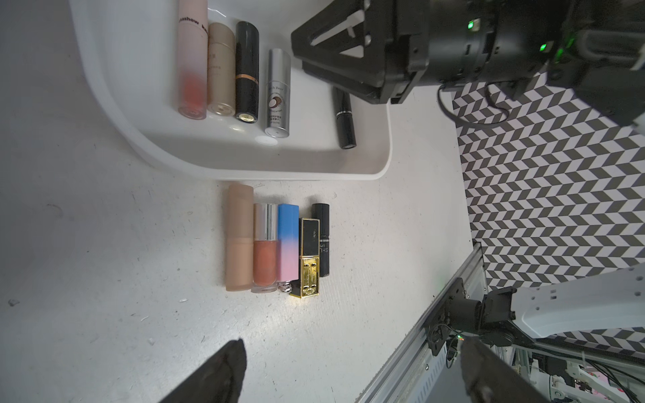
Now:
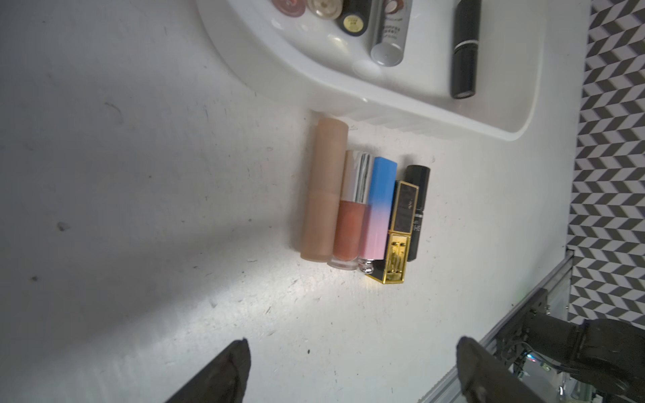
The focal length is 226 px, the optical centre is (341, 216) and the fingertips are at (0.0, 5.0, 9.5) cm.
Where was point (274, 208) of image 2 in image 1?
[199, 256]
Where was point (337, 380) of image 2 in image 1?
[276, 389]
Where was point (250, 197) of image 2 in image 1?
[177, 251]
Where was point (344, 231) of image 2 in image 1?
[261, 263]
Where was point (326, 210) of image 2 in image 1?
[243, 251]
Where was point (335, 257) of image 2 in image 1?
[256, 285]
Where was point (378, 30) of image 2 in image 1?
[267, 117]
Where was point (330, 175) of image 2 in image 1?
[242, 224]
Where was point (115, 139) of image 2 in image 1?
[56, 229]
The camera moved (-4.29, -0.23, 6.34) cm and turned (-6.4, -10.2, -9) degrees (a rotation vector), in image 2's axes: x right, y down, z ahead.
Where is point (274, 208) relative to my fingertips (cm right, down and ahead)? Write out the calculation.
Match in image 1: (199, 256)
Lens distortion: small
Corrected for the turn = (199, 256) rotated by (6.4, 10.2, 9) degrees = (249, 211)
Disparity in x = 249 - 274 = -25 px
Pixels from centre = 249 - 341 = -92 px
Depth = (focal length · move right - pixels from centre · move ahead) / disparity = (226 · (-4.29) - (-92) · 6.34) / (-25) = (-969.54 - (-583.28)) / (-25) = -386.26 / (-25) = 15.5 cm
Right of the camera = (x - centre x) · depth / focal length = (274 - 341) · 15.5 / 226 = -4.6 cm
Down from the camera = (y - centre y) · depth / focal length = (208 - 216) · 15.5 / 226 = -0.5 cm
From the fingertips = (right, down, depth) - fingertips = (-4.6, -0.5, 15.5) - (0.0, 5.0, 9.5) = (-4.6, -5.5, 6.0) cm
If I closed now, would that point be between the fingertips? no
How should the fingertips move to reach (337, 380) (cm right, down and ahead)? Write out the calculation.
Match in image 1: (276, 389)
Lens distortion: small
Corrected for the turn = (276, 389) rotated by (6.4, 10.2, 9) degrees = (299, 338)
Disparity in y = 338 - 380 = -42 px
Pixels from centre = 338 - 216 = 122 px
Depth = (focal length · move down - pixels from centre · move ahead) / disparity = (226 · (-0.23) - 122 · 6.34) / (-42) = (-51.98 - 773.48) / (-42) = -825.46 / (-42) = 19.7 cm
Right of the camera ≈ -0.5 cm
Down from the camera ≈ 13.4 cm
From the fingertips = (right, down, depth) - fingertips = (-0.5, 13.4, 19.7) - (0.0, 5.0, 9.5) = (-0.5, 8.4, 10.2) cm
If I closed now, would that point be between the fingertips? no
